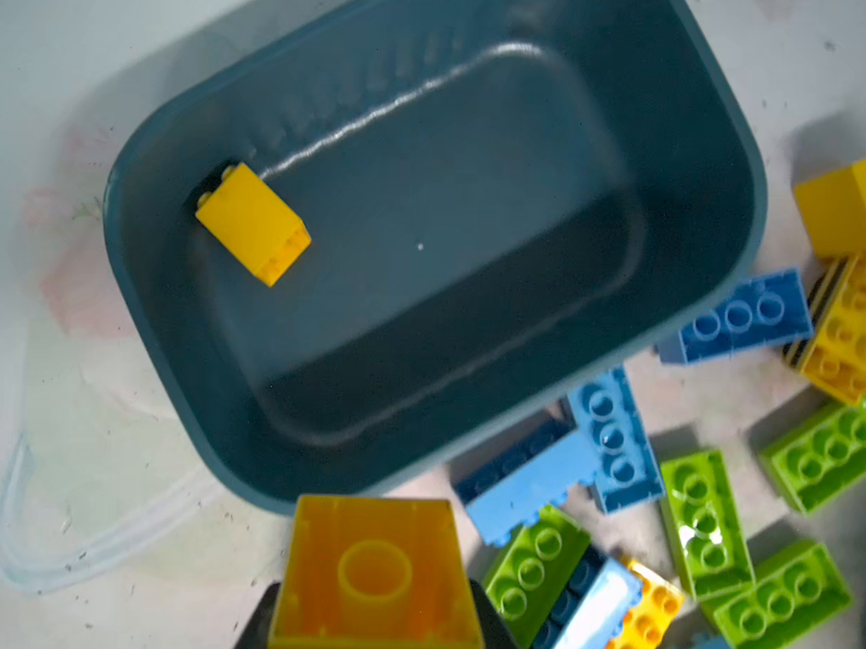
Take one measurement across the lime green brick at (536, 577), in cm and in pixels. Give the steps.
Physical span ≈ 3.6 cm
Edges: (499, 555), (562, 593)
Apparent span = √((562 - 499)² + (593 - 555)²) = 74 px
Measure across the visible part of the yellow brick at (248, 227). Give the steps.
Physical span ≈ 3.2 cm
Edges: (227, 249), (278, 198)
Apparent span = √((278 - 227)² + (249 - 198)²) = 72 px
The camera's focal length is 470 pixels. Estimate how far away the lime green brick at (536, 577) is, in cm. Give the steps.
Distance = focal length · physical span / apparent span = 470 · 3.6 / 74 = 22.9 cm
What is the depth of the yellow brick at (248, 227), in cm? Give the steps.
Distance = focal length · physical span / apparent span = 470 · 3.2 / 72 = 20.9 cm
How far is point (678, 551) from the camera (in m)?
0.23
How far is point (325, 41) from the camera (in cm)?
19.5
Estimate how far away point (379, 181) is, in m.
0.25
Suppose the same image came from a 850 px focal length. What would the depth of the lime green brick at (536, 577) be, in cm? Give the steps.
Distance = focal length · physical span / apparent span = 850 · 3.6 / 74 = 41.4 cm
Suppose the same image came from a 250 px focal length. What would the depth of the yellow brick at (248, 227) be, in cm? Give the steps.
Distance = focal length · physical span / apparent span = 250 · 3.2 / 72 = 11.1 cm
